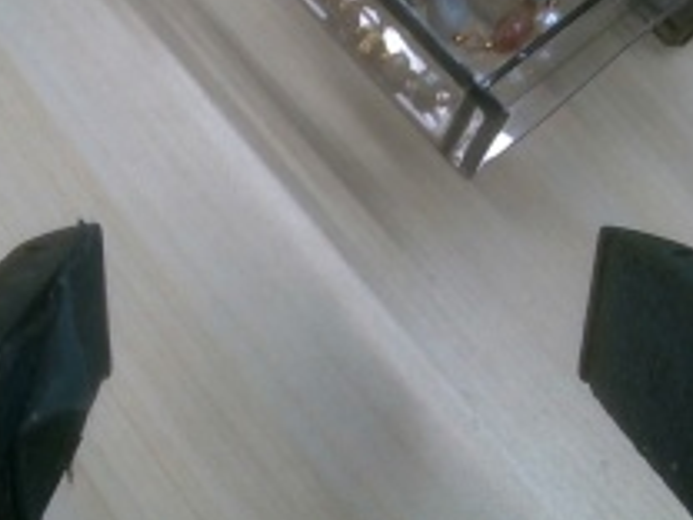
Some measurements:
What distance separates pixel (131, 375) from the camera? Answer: 14.8 cm from the camera.
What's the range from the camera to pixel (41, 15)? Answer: Around 16.7 cm.
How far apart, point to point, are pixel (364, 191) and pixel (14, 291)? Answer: About 10.1 cm apart.
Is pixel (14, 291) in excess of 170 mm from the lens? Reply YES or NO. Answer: NO
